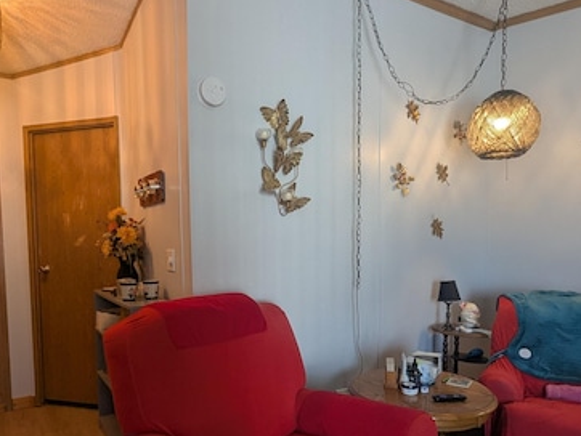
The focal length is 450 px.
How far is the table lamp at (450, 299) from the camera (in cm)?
280.1
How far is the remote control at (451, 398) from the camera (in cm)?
182.9
